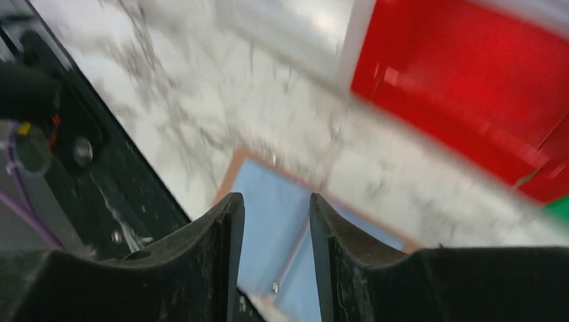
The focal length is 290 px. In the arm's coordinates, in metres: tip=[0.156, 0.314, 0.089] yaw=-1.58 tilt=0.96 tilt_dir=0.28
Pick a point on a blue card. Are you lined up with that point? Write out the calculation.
Blue card: at (271, 235)
Spot straight below the gripper: (319, 190)
Offset right in the picture ≈ -0.041 m
Offset up in the picture ≈ -0.037 m
Picture right, in the arm's axes = (cos(yaw), sin(yaw)) = (cos(-1.58), sin(-1.58)) = (-0.009, -1.000)
Picture up, in the arm's axes = (-sin(yaw), cos(yaw)) = (1.000, -0.009)
Move = offset right × picture right + offset up × picture up = -0.041 × (-0.009, -1.000) + (-0.037) × (1.000, -0.009) = (-0.037, 0.041) m
Goal = tip + move = (0.156, 0.314) + (-0.037, 0.041) = (0.119, 0.355) m
Length of the move = √((-0.037)² + 0.041²) = 0.055 m
Lined up (within 0.02 m)? 0.055 ≥ 0.02, so no
